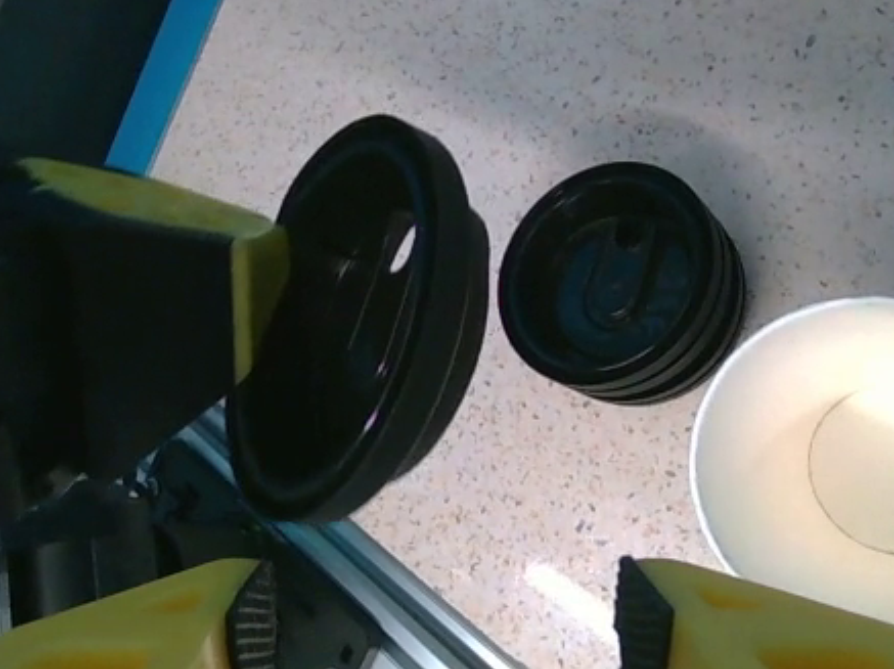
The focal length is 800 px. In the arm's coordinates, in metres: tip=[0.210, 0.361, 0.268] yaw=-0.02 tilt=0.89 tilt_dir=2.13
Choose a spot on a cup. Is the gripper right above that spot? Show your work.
Cup: pixel (886, 467)
Spot straight below the gripper: (797, 533)
Gap right in the image ≈ 0.024 m
Gap up in the image ≈ 0.022 m
Image right, in the arm's axes = (cos(yaw), sin(yaw)) = (cos(-0.02), sin(-0.02)) = (1.000, -0.020)
Image up, in the arm's axes = (-sin(yaw), cos(yaw)) = (0.020, 1.000)
Move = gap right × image right + gap up × image up = 0.024 × (1.000, -0.020) + 0.022 × (0.020, 1.000) = (0.024, 0.022) m
Goal = tip + move = (0.210, 0.361) + (0.024, 0.022) = (0.234, 0.383) m
Distance to move = √(0.024² + 0.022²) = 0.033 m
Lined up (within 0.02 m)? 0.033 ≥ 0.02, so no
